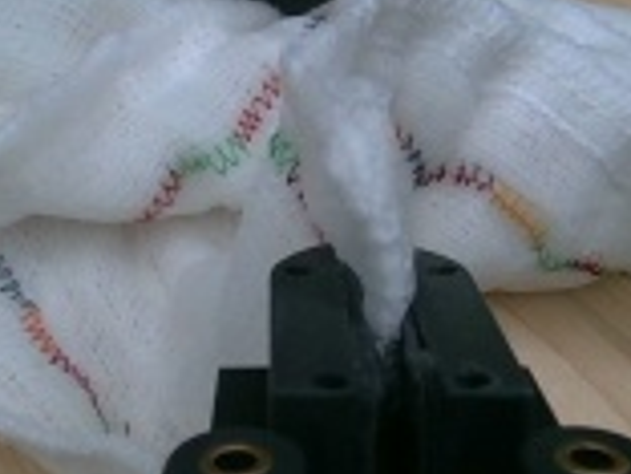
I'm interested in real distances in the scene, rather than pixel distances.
Query: Find the distance between the point at (548, 42) and the point at (66, 204). No need to be exact.
Result: 0.08 m.
Query: How far away does the point at (66, 204) sit from the point where this was shot? No need to be exact.
Result: 0.14 m.
Query: which one is more distant the point at (382, 241) or the point at (616, 241)
Result: The point at (616, 241).
Query: Which one is closer to the lens, the point at (560, 411) or the point at (46, 342), in this image?
Result: The point at (46, 342).
Query: distance from camera to the point at (548, 42)? No need to be exact.
Result: 0.15 m.
Query: Could you estimate how far the point at (390, 99) is from the camera? No need to be exact.
Result: 0.13 m.
